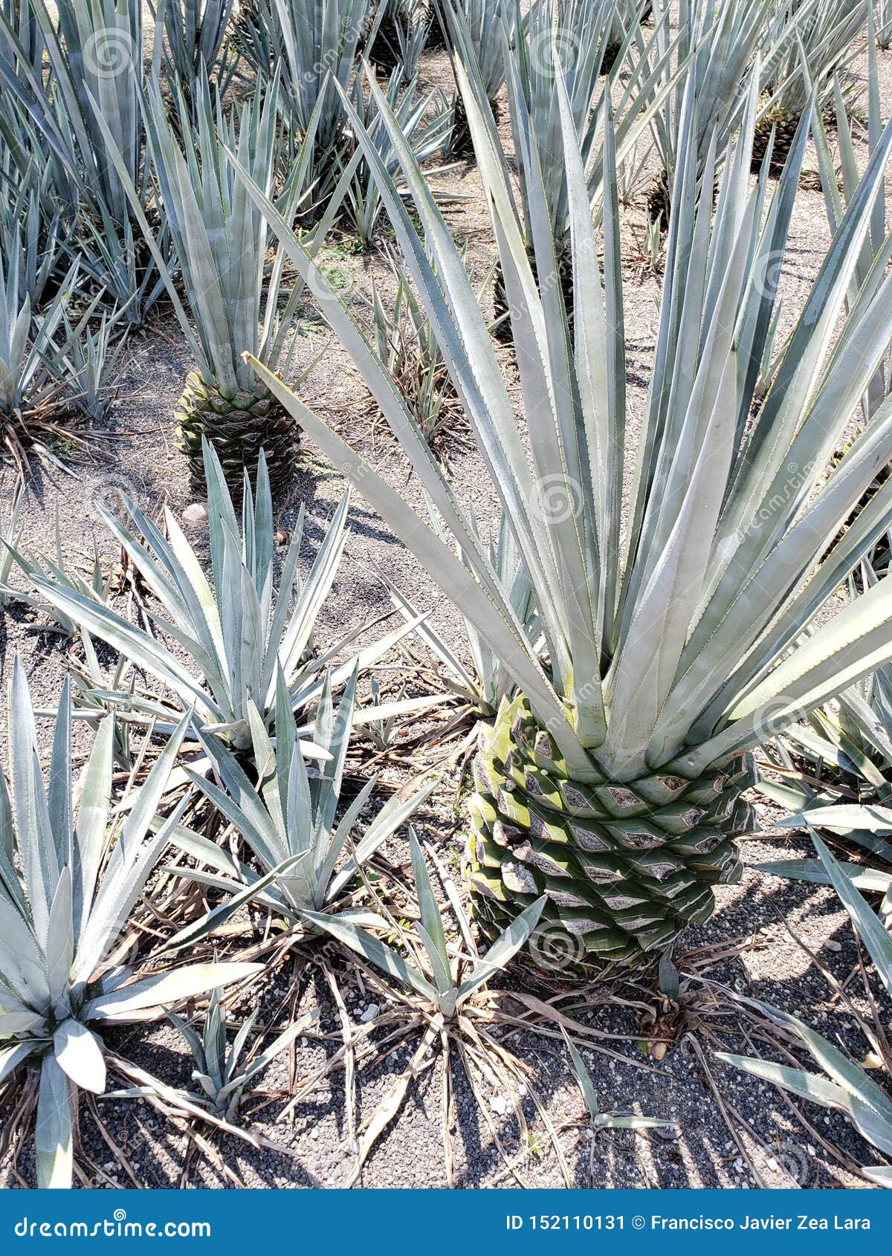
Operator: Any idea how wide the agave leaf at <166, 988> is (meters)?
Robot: 0.042 meters
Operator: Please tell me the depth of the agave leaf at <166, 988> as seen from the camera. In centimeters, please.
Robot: 162.8 centimeters
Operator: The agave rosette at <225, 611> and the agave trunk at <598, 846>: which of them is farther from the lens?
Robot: The agave rosette
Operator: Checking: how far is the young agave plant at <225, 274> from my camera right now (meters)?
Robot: 2.519 meters
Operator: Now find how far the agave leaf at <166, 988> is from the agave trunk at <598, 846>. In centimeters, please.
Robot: 63.3 centimeters
